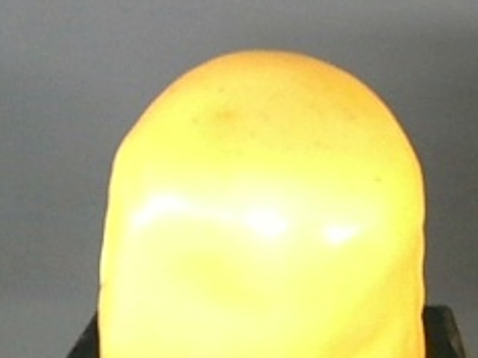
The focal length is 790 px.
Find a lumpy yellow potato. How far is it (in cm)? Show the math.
Pixel: (263, 291)
Edge pixels: (100, 304), (422, 304)
Size in pixels = 422 - 100 = 322 px
True size: about 5.2 cm
Depth = focal length * true size / size in pixels = 790 * 5.2 / 322 = 12.8 cm
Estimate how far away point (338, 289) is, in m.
0.118
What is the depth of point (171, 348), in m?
0.122
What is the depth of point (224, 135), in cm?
12.0
